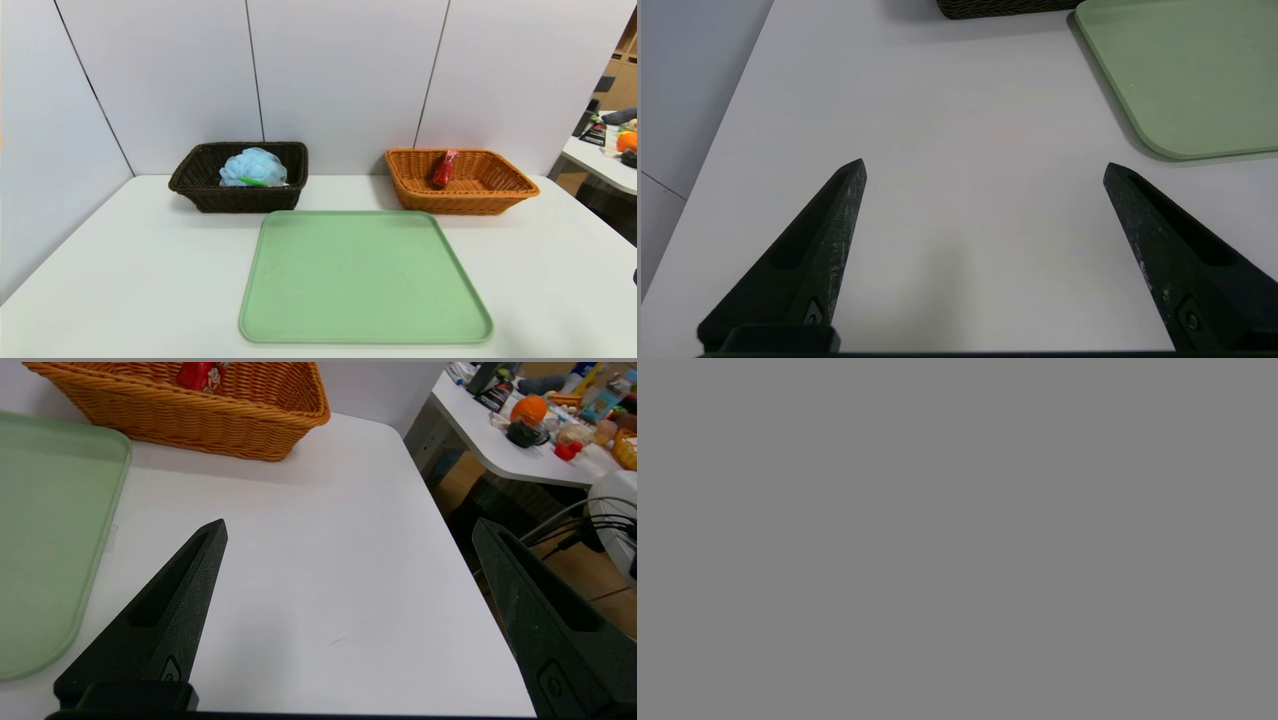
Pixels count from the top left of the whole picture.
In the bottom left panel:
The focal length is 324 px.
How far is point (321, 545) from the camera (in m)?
0.36
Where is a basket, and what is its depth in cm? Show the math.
Pixel: (209, 427)
Edges: (81, 412), (330, 412)
Size in the image = 330 - 81 = 249 px
Real size ≈ 26.6 cm
Depth = focal length * real size / size in the image = 324 * 26.6 / 249 = 34.6 cm
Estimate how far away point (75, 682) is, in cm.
6.0
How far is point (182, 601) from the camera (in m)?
0.08
